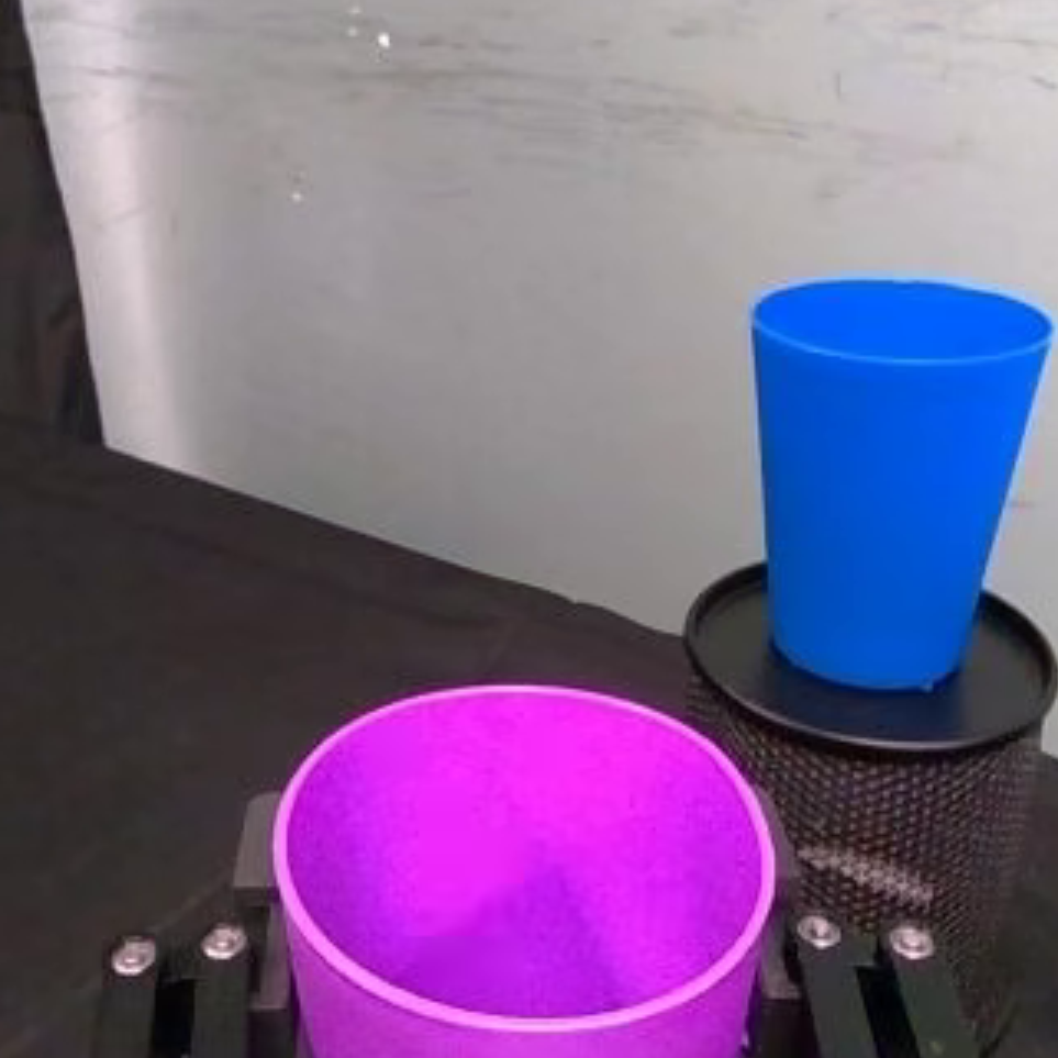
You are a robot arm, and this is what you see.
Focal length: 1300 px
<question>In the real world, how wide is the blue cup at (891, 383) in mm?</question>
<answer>51</answer>
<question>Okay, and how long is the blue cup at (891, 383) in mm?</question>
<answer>95</answer>
